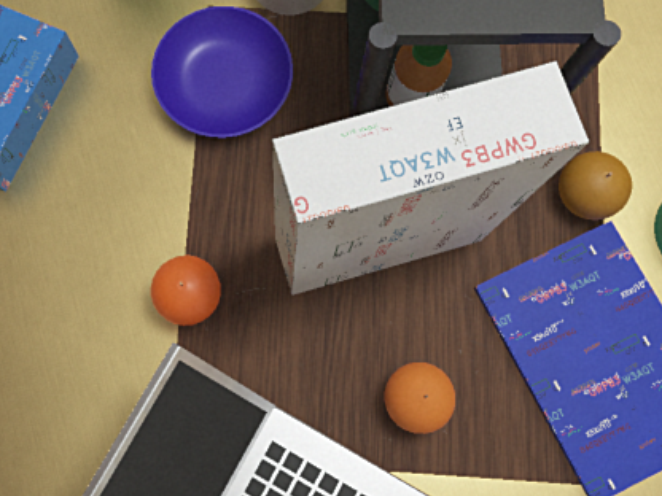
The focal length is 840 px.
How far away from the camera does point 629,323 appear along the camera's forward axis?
2.787 ft

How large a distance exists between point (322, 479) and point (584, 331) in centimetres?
29.2

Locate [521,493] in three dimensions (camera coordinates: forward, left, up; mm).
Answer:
(822, -177, -231)

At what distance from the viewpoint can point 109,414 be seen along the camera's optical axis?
0.812 meters

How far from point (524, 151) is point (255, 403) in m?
0.356

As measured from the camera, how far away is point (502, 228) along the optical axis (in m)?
0.873

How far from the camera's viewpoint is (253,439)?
799mm

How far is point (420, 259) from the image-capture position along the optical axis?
0.861 m

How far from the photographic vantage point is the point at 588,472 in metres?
0.818

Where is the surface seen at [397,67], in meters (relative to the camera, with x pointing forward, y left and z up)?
(0.797, -0.062, 0.172)

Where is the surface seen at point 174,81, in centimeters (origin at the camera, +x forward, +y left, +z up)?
(87.5, 16.6, 17.7)

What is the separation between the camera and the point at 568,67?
661 millimetres

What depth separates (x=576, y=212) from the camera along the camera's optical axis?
0.848m

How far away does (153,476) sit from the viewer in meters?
0.675
